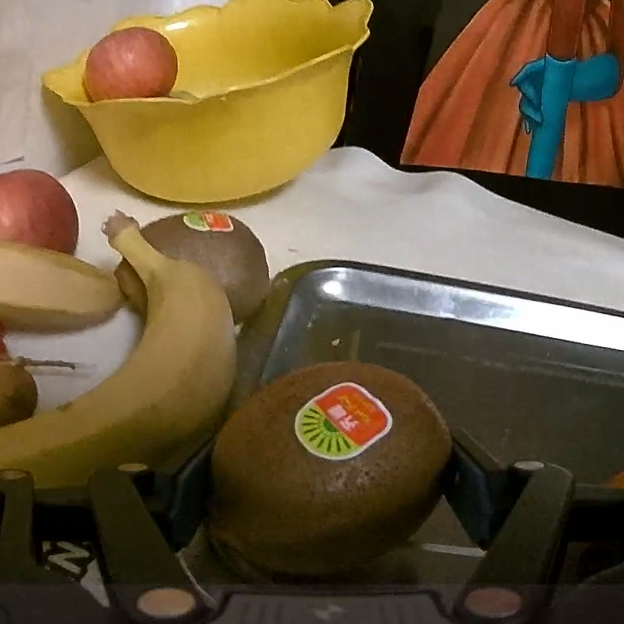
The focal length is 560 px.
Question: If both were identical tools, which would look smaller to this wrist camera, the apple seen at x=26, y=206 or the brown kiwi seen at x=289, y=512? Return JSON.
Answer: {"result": "the apple"}

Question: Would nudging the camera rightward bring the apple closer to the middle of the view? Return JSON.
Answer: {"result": "no"}

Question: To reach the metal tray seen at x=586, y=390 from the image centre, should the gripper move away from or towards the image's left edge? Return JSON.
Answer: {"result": "away from"}

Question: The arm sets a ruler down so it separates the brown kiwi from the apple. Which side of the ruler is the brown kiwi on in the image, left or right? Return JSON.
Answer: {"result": "right"}

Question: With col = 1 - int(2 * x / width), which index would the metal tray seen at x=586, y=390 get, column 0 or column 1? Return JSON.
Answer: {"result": "column 0"}

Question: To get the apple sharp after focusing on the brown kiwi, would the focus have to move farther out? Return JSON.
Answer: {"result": "yes"}

